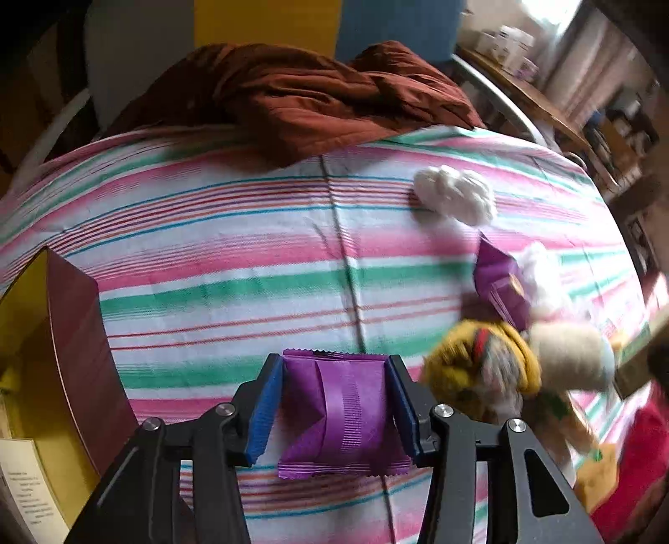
[request] Given the spot at 509,141 and the spot at 453,89, return the one farther from the camera.
[reply] the spot at 453,89
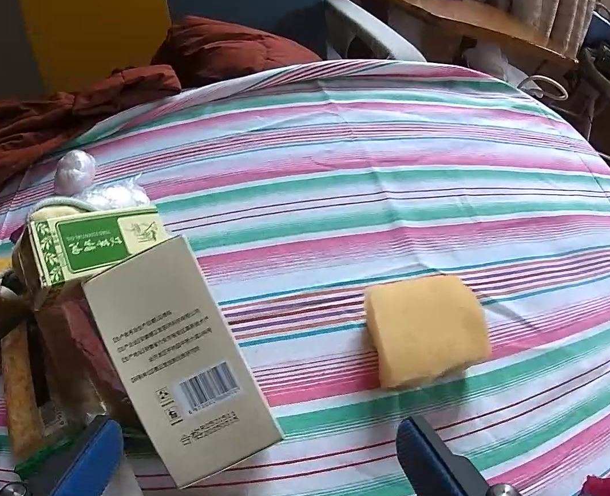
[request] Given the spot at 392,376 and the spot at 280,130, return the one farther from the camera.
[reply] the spot at 280,130
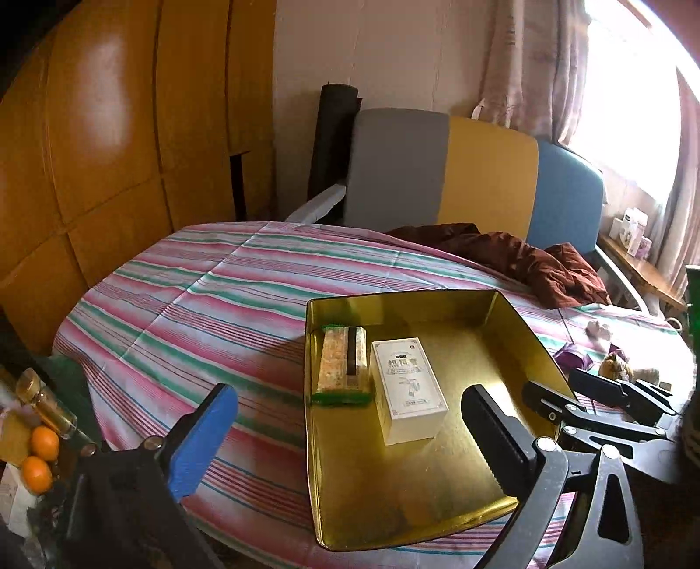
[request] Given the spot at 519,363 and the spot at 341,492, return the one farther from the camera.
[reply] the spot at 519,363
